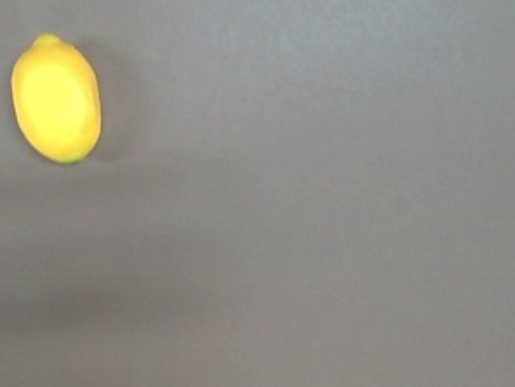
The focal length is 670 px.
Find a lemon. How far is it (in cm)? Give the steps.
Location: (56, 98)
Opposite edges: (56, 37), (56, 160)
Apparent size = 160 - 37 = 123 px
Real size ≈ 8.5 cm
Depth = focal length × real size / apparent size = 670 × 8.5 / 123 = 46.3 cm
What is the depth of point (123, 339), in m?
0.560
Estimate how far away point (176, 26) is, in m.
0.497
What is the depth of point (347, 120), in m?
0.509
